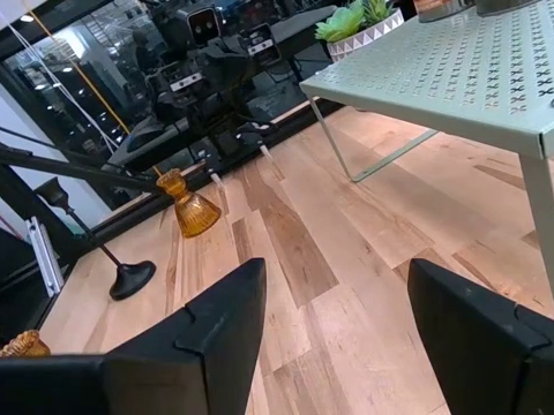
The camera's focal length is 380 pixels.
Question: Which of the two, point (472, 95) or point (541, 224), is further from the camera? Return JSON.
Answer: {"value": "point (472, 95)"}

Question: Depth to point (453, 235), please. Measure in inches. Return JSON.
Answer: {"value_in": 12.5}

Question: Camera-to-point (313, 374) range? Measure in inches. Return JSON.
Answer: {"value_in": 10.8}

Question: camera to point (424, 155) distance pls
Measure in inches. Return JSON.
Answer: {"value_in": 17.6}

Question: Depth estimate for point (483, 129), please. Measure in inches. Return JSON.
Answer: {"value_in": 6.7}

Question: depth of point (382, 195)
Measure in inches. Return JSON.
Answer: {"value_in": 16.6}

